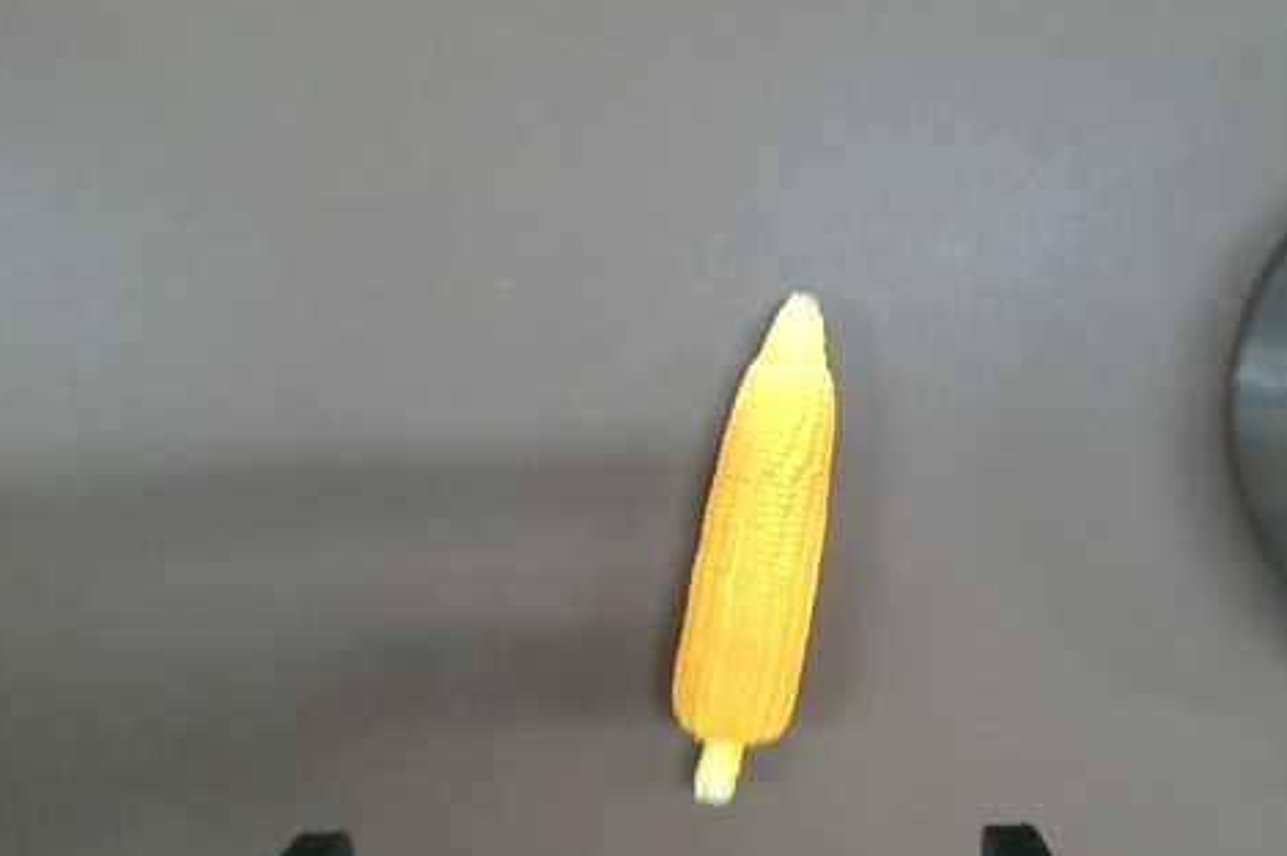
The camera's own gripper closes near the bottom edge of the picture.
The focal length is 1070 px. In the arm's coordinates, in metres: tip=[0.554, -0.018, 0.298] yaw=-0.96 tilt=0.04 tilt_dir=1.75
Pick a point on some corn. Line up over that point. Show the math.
Corn: pixel (758, 541)
Going straight down, the gripper lands at: (733, 551)
Error right in the image ≈ 0.010 m
Error up in the image ≈ 0.003 m
Image right, in the arm's axes = (cos(yaw), sin(yaw)) = (cos(-0.96), sin(-0.96)) = (0.574, -0.819)
Image up, in the arm's axes = (-sin(yaw), cos(yaw)) = (0.819, 0.574)
Move = error right · image right + error up · image up = 0.010 · (0.574, -0.819) + 0.003 · (0.819, 0.574) = (0.008, -0.006) m
Target = tip + move = (0.554, -0.018) + (0.008, -0.006) = (0.562, -0.024) m
Distance to move = √(0.008² + (-0.006)²) = 0.010 m
Lined up before moving (within 0.02 m)? 0.010 < 0.02, so yes
